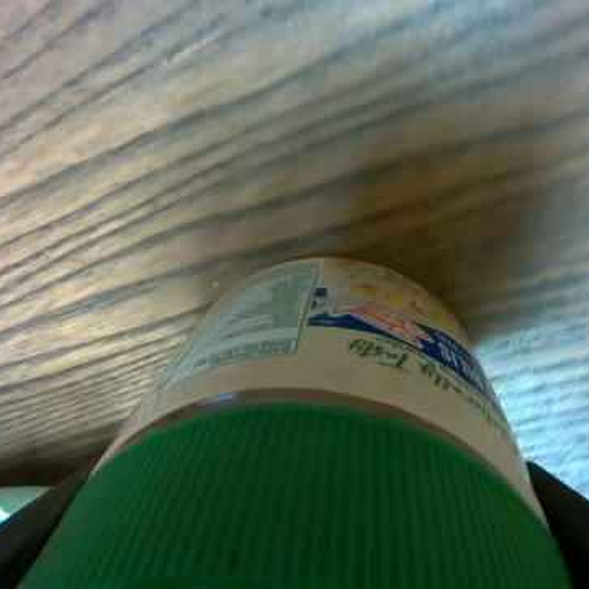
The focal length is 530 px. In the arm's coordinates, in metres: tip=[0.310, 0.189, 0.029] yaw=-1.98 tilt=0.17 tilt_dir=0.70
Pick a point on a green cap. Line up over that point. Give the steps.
Green cap: at (267, 496)
Spot straight below the gripper: (343, 381)
Offset right in the picture ≈ 0.000 m
Offset up in the picture ≈ 0.027 m (measured in the arm's xy plane; from this camera angle, the point appears below the landing spot)
Picture right, in the arm's axes = (cos(yaw), sin(yaw)) = (cos(-1.98), sin(-1.98)) = (-0.398, -0.917)
Picture up, in the arm's axes = (-sin(yaw), cos(yaw)) = (0.917, -0.398)
Move = offset right × picture right + offset up × picture up = 0.000 × (-0.398, -0.917) + 0.027 × (0.917, -0.398) = (0.025, -0.011) m
Goal = tip + move = (0.310, 0.189) + (0.025, -0.011) = (0.335, 0.178) m
Length of the move = √(0.025² + (-0.011)²) = 0.027 m
Lined up already (within 0.02 m)? 0.027 ≥ 0.02, so no
